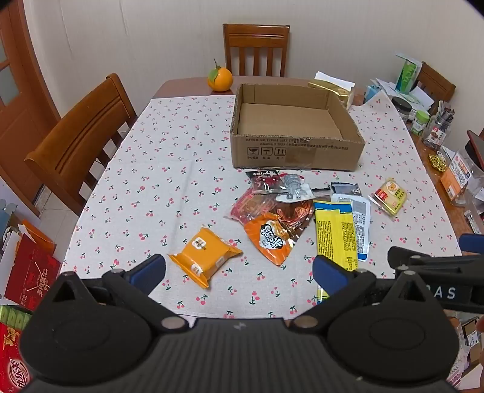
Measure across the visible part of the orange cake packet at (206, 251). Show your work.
Real span ~ 6.9 cm
Endpoints: (186, 273), (220, 238)
Span in the image = sqrt((220 - 186)**2 + (273 - 238)**2) = 49 px
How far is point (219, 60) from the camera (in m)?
1.237
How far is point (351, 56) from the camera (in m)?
1.110
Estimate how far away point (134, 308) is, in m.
0.064
